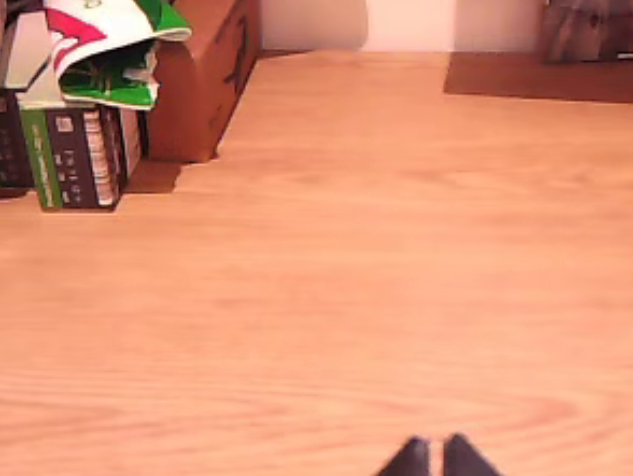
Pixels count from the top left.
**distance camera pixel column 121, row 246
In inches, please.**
16.2 in.

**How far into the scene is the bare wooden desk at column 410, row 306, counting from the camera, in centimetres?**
36.6 cm.

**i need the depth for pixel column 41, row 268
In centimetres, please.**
40.1 cm.

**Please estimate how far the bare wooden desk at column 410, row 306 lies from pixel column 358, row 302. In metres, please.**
0.020 m.

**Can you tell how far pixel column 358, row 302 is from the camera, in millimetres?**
371 mm.

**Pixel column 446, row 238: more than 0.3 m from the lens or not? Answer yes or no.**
Yes.

